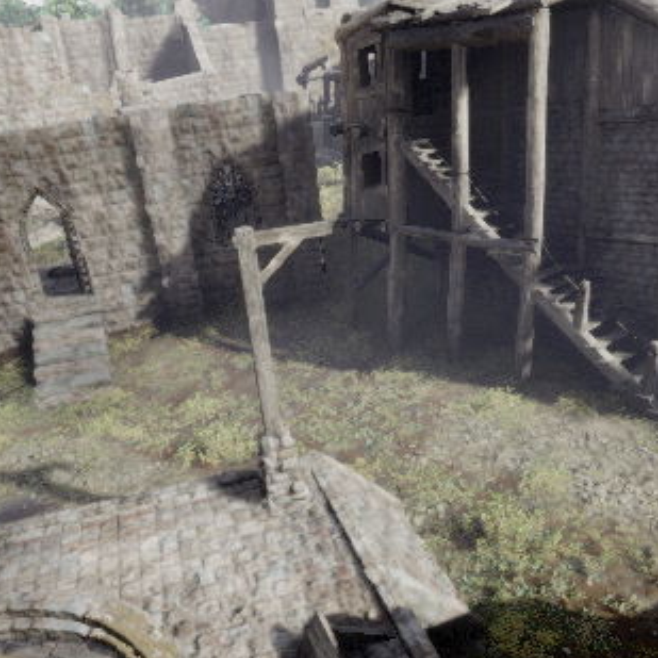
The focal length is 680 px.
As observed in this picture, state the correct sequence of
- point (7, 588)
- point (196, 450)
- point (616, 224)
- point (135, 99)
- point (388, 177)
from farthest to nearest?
point (135, 99) → point (388, 177) → point (616, 224) → point (196, 450) → point (7, 588)

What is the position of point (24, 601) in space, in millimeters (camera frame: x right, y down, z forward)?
(-4243, 3798, 8887)

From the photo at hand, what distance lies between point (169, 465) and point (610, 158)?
1353cm

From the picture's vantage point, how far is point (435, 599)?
10.1m

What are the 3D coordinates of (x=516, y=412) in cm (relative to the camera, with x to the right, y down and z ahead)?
(474, 221, 1752)

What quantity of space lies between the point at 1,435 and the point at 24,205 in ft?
28.7

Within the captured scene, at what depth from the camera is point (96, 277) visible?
2512 centimetres

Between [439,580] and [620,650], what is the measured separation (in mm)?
2924

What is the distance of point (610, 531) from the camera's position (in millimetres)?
12721

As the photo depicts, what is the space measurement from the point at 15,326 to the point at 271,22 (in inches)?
1257

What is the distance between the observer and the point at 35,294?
24.6 m

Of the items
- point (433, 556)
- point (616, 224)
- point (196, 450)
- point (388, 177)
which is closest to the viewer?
point (433, 556)

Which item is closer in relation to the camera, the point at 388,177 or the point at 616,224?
the point at 616,224

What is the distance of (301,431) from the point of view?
682 inches

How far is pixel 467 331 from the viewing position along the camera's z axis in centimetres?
2283

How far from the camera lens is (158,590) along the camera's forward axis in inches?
391

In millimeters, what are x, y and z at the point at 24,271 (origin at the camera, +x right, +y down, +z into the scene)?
(-10978, -1959, 24314)

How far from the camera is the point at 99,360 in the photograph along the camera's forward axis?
2258cm

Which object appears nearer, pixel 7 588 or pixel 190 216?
pixel 7 588

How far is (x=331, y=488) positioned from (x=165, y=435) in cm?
717

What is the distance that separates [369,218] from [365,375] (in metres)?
5.08

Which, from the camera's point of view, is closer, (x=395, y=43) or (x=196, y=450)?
(x=196, y=450)

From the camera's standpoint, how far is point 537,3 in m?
16.1
